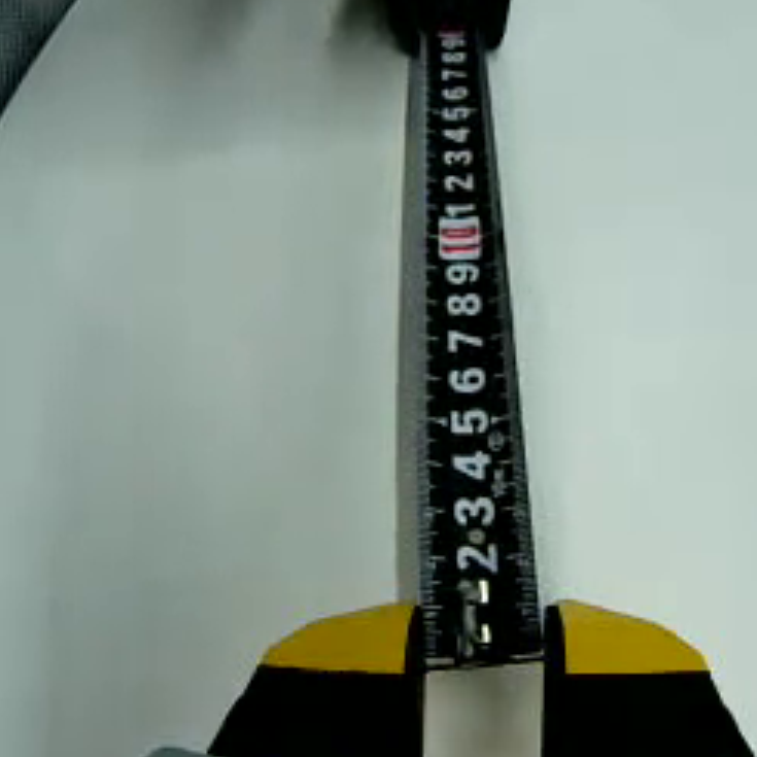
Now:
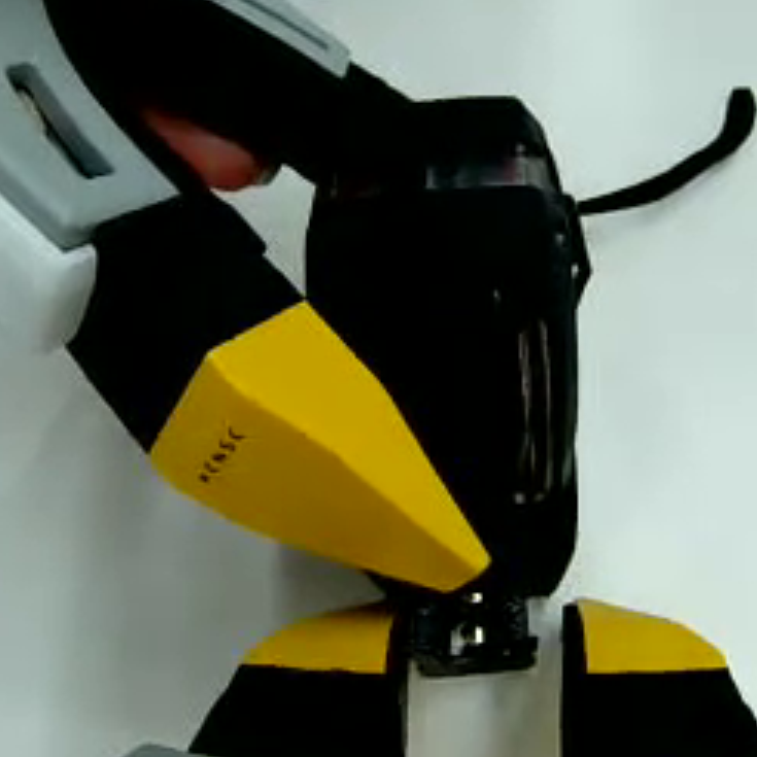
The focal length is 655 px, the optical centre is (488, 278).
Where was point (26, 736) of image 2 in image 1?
[120, 193]
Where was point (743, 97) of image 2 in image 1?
out of view
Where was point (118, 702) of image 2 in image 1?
[202, 150]
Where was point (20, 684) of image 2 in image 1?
[120, 164]
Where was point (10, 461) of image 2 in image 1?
[115, 58]
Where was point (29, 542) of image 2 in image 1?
[134, 90]
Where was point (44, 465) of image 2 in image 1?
[146, 52]
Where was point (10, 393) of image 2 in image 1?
[112, 28]
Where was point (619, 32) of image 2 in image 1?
out of view
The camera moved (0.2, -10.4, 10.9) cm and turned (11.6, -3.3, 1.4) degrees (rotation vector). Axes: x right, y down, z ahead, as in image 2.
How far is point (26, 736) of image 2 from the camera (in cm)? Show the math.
Same point in image 1: (120, 193)
Lens distortion: too large to triangulate
Estimated depth: about 10.6 cm
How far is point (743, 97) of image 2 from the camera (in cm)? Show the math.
Same point in image 1: out of view, so can't triangulate
Estimated depth: about 27.6 cm
